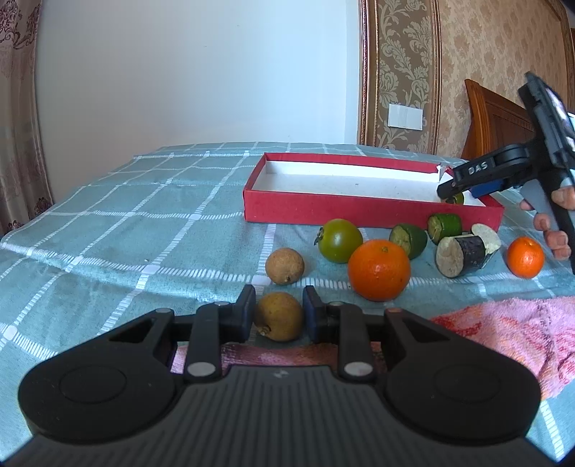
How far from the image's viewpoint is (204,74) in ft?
2.574

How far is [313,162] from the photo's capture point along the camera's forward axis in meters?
0.423

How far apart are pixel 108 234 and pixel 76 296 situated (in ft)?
0.346

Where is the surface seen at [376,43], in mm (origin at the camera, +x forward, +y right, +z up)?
(751, 346, 659)

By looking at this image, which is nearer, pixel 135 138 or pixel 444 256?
pixel 444 256

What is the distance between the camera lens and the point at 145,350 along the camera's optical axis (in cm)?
6.4

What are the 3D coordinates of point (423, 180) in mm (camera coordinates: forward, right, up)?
(417, 250, 82)

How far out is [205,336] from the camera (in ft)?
0.250

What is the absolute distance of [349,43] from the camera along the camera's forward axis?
2.646 ft

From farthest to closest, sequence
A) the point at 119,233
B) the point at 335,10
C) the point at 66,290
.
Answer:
the point at 335,10, the point at 119,233, the point at 66,290

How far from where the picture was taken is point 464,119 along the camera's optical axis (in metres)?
1.021

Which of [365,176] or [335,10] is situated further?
[335,10]

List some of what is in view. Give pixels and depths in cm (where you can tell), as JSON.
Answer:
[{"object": "brown round fruit", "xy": [279, 316], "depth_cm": 12.5}, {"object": "red box", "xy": [302, 208], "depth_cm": 26.1}, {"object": "big orange", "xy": [379, 269], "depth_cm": 15.9}, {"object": "green tomato", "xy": [340, 240], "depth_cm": 20.0}, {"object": "small orange", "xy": [525, 257]}, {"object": "pink towel", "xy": [503, 334]}]

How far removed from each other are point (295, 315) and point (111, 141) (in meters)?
0.987

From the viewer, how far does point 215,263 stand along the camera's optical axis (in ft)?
0.690

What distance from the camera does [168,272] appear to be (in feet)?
0.643

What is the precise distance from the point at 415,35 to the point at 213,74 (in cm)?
80.8

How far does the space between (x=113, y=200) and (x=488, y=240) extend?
18.11 inches
